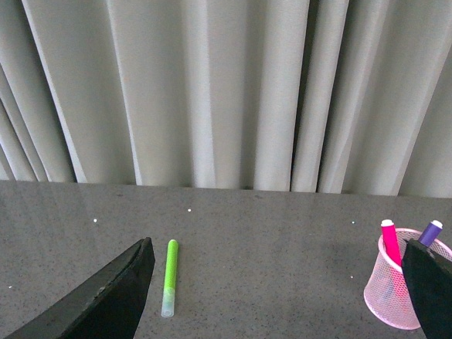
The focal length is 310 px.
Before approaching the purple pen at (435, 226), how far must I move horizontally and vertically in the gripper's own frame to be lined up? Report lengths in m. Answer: 0.197 right / 0.136 down
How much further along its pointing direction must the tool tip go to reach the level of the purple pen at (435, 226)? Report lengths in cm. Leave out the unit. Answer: 19.0
